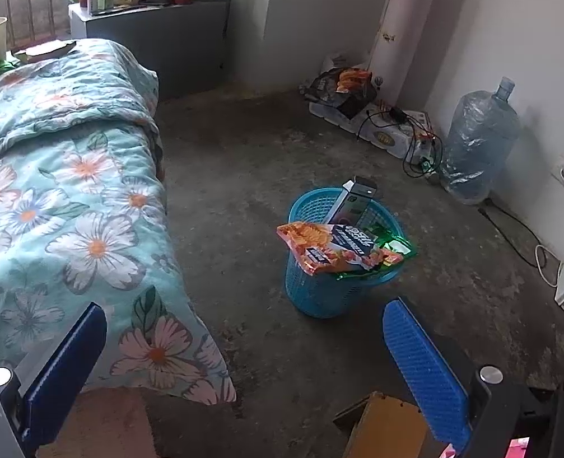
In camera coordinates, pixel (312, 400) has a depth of 66.2 centimeters.
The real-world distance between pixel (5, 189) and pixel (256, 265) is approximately 65.3 centimeters.
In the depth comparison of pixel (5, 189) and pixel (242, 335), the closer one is pixel (5, 189).
